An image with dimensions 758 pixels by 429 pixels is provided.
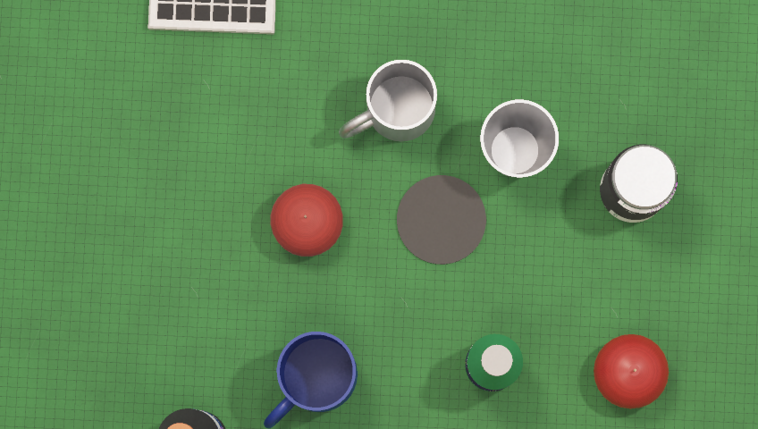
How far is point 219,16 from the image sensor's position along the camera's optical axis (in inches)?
104.34

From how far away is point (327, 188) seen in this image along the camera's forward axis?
8.696ft

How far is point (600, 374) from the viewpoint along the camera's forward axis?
2.58 meters

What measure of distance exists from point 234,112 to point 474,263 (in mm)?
292

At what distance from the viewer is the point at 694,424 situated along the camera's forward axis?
262.6cm

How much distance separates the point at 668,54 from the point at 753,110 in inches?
4.12

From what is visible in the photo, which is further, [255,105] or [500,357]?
[255,105]

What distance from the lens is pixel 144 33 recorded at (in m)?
2.67

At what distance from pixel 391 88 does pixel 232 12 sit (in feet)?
0.59

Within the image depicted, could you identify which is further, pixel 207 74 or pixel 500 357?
pixel 207 74

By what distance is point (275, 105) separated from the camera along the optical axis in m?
2.66

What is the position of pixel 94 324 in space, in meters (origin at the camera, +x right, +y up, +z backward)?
(-0.291, -0.113, -2.639)

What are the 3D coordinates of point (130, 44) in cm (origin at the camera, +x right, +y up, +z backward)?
(-25.6, 17.6, -266.5)

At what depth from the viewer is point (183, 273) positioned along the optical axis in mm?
2644

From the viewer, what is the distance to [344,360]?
2.63 meters

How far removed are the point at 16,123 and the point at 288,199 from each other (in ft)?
0.99

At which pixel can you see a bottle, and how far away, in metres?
(493, 363), 2.493 metres

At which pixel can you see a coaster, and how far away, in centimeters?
(441,219), 264.3 centimeters
